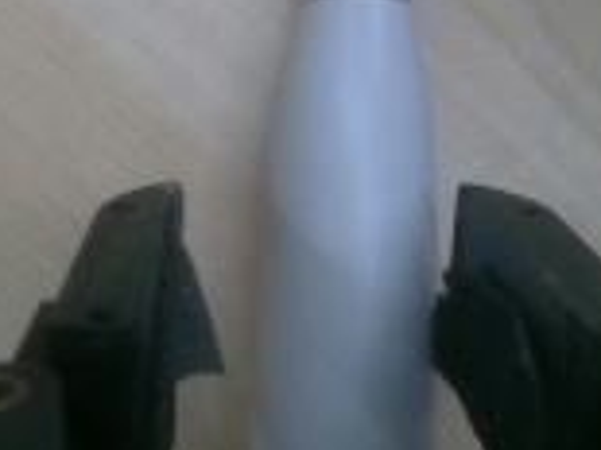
Quick check: how far is the toothbrush @ (350, 176) from pixel (451, 420)? -> The vector from the toothbrush @ (350, 176) to pixel (451, 420) has a length of 4.8 cm.
Can you tell how far the toothbrush @ (350, 176) is from the camera? -> From where the picture was taken, the toothbrush @ (350, 176) is about 9.7 cm away.
What's the camera's distance to pixel (242, 261)? -> The distance from the camera to pixel (242, 261) is 13.5 cm.
Please tell me the depth of pixel (381, 269) as seen from the camera. -> Measured from the camera, pixel (381, 269) is 9.7 cm away.
which is nearer, pixel (575, 71) or pixel (393, 401) -> Comparing how far pixel (575, 71) and pixel (393, 401) are from the camera, the nearer is pixel (393, 401).
How far back from the lens is pixel (451, 420)? -> Pixel (451, 420) is at a depth of 12.7 cm.
What depth does the camera see pixel (5, 157) at? -> Relative to the camera, pixel (5, 157) sits at a depth of 13.2 cm.
What distance is pixel (292, 180) from the camera at? -> Measured from the camera, pixel (292, 180) is 11.1 cm away.
